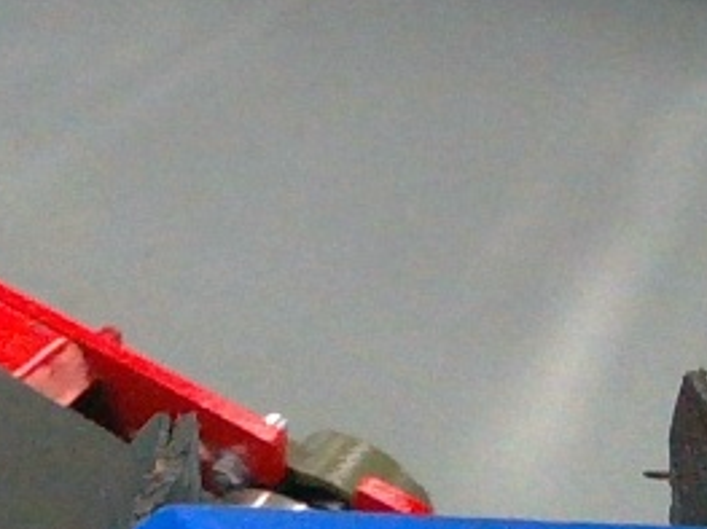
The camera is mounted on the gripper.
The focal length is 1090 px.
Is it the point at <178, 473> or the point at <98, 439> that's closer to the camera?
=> The point at <178, 473>
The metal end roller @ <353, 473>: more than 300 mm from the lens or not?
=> Yep
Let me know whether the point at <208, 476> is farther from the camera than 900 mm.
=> Nope
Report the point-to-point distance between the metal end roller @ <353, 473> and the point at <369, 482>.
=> 7 mm
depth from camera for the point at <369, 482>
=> 410 mm
